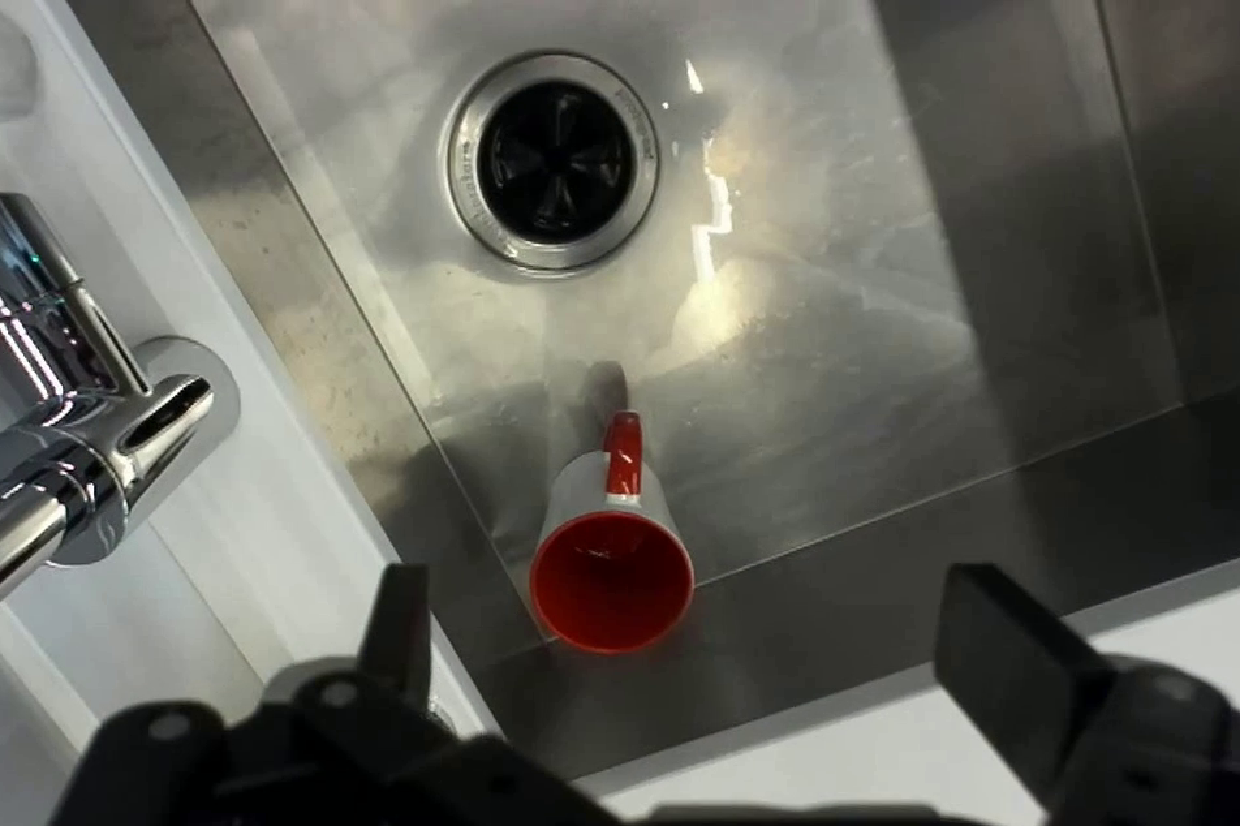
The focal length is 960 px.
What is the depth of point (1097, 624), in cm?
46.3
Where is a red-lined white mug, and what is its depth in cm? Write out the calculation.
Location: (610, 564)
Edge pixels: (531, 565), (670, 515)
Size in pixels = √((670 − 531)² + (565 − 515)²) = 148 px
Actual size ≈ 8.2 cm
Depth = focal length × actual size ÷ size in pixels = 960 × 8.2 ÷ 148 = 53.2 cm
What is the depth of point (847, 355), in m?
0.569
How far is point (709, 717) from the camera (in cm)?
53.9
